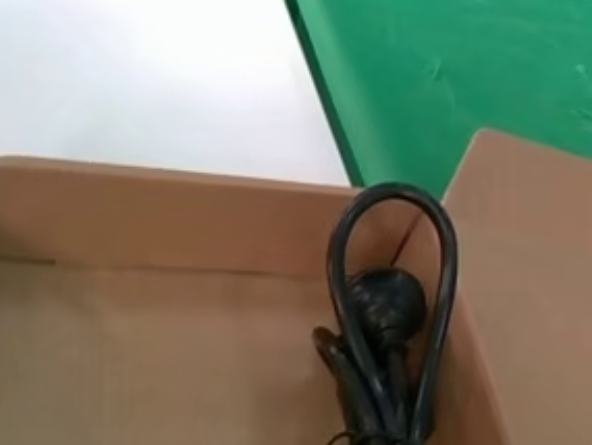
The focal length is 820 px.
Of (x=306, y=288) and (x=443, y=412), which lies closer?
(x=443, y=412)

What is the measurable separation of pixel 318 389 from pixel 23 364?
0.109 m

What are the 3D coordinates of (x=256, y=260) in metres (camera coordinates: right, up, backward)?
(-0.016, -0.017, -0.356)

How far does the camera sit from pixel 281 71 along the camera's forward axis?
1.578 ft

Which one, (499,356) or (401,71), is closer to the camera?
(499,356)

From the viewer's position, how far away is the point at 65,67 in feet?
1.439

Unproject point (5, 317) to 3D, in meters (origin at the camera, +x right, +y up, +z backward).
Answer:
(-0.107, -0.036, -0.323)

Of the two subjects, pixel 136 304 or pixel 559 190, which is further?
pixel 559 190

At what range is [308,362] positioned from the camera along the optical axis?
33.8 cm

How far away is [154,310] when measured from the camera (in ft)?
1.114

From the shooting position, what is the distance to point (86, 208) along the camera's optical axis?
1.063 feet

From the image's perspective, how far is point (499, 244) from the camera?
1.158 feet

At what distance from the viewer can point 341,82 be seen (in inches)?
18.51

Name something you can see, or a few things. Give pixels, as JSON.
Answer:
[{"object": "cord", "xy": [385, 435]}]

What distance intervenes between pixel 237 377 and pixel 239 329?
0.075 feet

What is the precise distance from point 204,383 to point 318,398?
45 millimetres

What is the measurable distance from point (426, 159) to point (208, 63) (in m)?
0.135

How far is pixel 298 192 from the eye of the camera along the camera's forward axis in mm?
332
